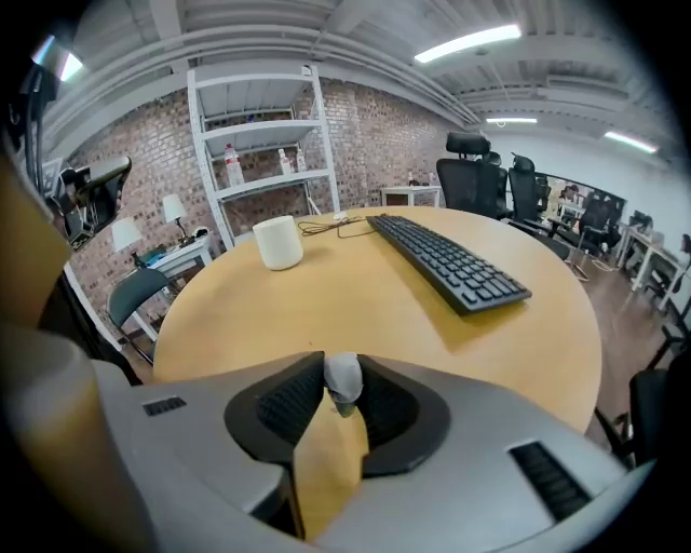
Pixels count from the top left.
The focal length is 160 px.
cup (x, y): 279,243
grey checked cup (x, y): not in the image
camera range to the point at 282,177: 1.01 m
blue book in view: no
